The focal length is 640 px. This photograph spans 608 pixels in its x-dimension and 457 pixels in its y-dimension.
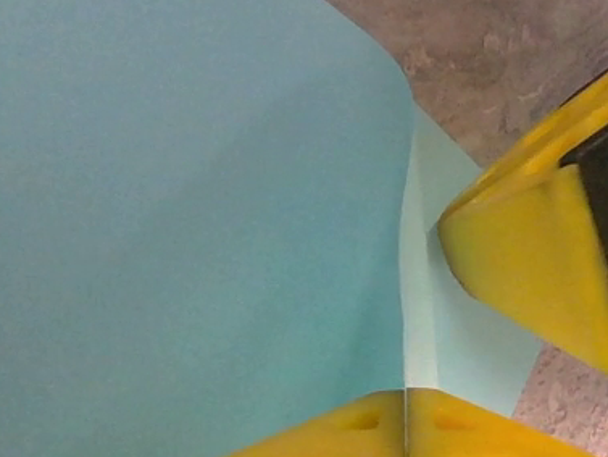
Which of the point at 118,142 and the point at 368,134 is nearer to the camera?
the point at 118,142

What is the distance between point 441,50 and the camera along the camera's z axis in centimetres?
13.1

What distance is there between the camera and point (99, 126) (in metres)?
0.101

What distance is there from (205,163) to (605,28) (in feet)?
0.378

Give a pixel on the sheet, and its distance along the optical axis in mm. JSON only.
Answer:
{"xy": [113, 205], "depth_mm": 102}

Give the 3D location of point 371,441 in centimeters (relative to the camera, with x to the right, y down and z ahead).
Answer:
(0.8, 2.5, 7.5)

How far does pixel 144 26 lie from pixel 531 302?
0.255 ft

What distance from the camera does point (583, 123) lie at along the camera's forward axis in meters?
0.099

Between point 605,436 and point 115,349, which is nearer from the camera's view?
point 115,349

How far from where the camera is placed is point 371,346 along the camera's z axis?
12.1 cm

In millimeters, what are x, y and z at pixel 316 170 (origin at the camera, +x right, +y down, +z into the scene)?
(3, -11, 117)

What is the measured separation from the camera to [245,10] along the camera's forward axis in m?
0.111

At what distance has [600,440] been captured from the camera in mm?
152

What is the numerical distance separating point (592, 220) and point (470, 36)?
6.5 cm

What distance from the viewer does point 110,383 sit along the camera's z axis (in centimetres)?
10.2

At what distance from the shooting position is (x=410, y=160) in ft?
0.416

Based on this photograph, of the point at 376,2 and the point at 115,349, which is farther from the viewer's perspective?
the point at 376,2
